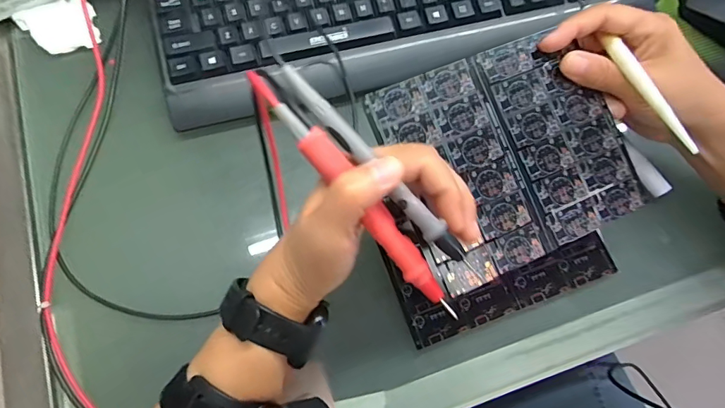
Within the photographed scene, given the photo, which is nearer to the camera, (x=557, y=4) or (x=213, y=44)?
(x=213, y=44)

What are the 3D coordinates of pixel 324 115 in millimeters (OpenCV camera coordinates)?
(-19, -44, 217)

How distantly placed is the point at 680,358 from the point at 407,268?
51.6 centimetres

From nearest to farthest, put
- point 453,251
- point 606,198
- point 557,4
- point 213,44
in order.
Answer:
point 453,251 < point 606,198 < point 213,44 < point 557,4

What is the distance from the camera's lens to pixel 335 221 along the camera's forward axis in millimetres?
209

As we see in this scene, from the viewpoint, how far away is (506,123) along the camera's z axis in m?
0.302

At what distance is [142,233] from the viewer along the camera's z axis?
16.12 inches

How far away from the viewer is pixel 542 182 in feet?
0.990

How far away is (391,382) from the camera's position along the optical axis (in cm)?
32.2

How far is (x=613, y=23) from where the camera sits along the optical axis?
0.299 m

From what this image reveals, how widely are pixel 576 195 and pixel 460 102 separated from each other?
4.12 inches

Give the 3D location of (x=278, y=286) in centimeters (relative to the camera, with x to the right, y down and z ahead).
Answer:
(-4.7, 4.6, 24.5)

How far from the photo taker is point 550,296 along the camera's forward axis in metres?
0.336

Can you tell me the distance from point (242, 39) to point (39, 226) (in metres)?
0.216

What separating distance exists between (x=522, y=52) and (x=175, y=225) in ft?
1.118

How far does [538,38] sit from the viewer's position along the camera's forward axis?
314 mm

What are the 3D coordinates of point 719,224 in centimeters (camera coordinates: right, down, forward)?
(28.6, 1.6, 35.3)

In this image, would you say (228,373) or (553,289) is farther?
(553,289)

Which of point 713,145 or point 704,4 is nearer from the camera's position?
point 713,145

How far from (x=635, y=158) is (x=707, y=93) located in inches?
3.17

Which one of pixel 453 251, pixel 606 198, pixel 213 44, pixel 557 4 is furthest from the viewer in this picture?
pixel 557 4

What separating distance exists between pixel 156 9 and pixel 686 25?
1.614 ft

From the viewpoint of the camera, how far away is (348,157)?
221 millimetres
